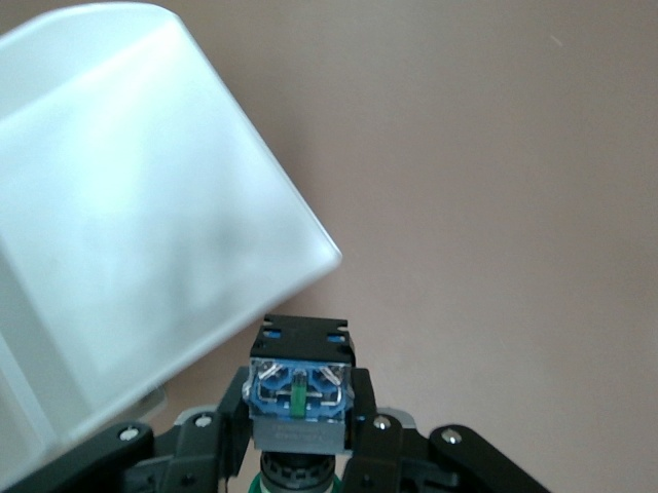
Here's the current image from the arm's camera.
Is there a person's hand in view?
No, there's no hand in view.

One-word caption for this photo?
Gripper

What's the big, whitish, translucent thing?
A plastic container or bin

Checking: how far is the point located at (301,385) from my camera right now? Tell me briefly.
The camera is 13.1 cm from the point located at (301,385).

